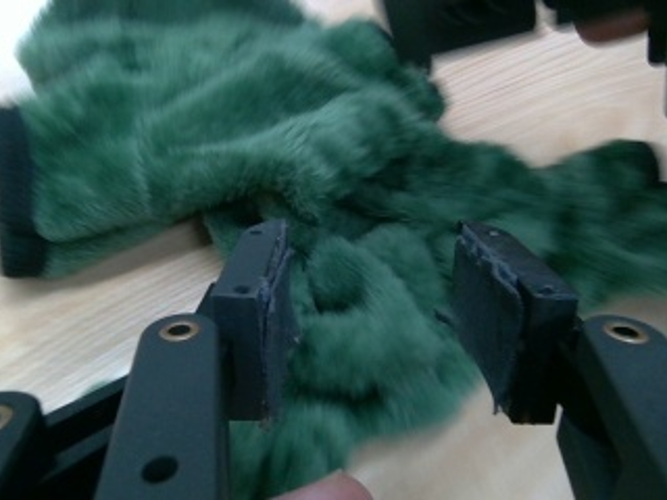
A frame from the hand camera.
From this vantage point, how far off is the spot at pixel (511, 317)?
8 cm
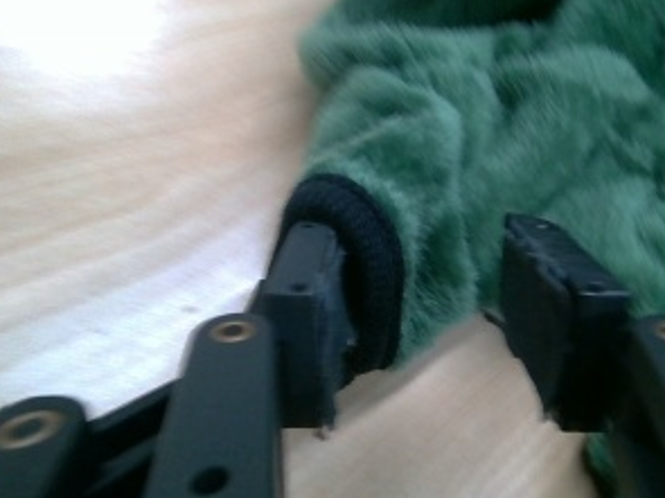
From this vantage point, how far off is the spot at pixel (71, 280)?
12 cm
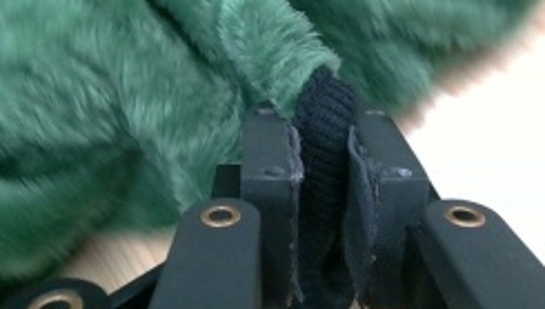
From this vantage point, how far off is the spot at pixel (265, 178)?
8 cm
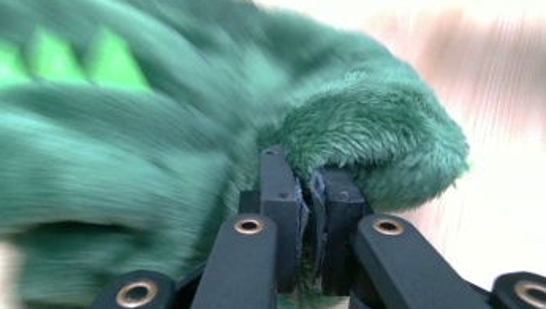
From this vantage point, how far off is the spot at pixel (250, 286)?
6 cm
